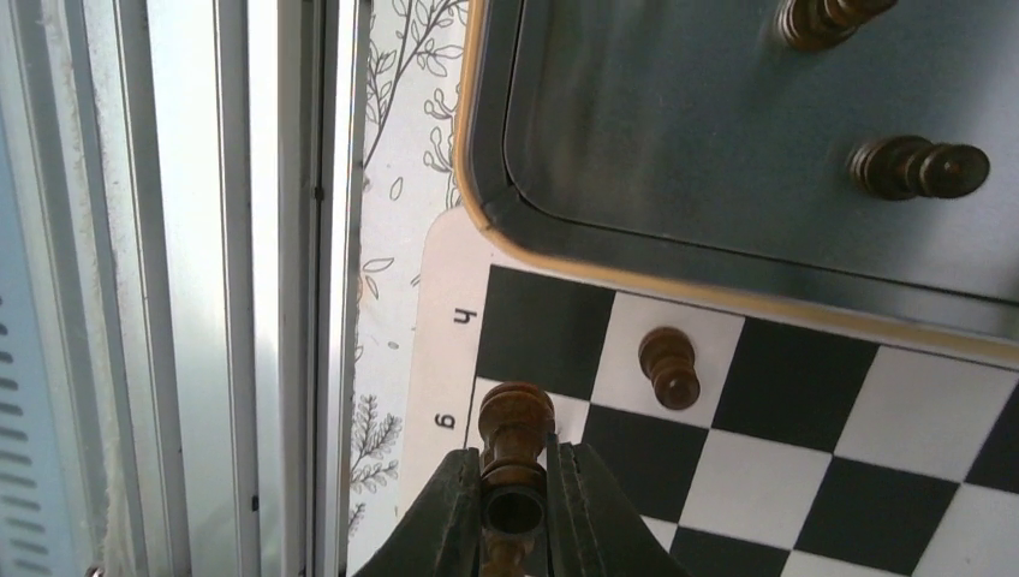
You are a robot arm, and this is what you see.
1. Need depth of the board seen at (833, 469) from the camera. Tell me briefly.
The depth is 15.5 centimeters.
2. Please report the distance between the lens and the dark brown pawn seen at (667, 348). Tell me briefly.
14.2 centimeters or so.
3. Please work out how wide the dark brown pawn seen at (667, 348) is. Tell me briefly.
1.3 centimeters
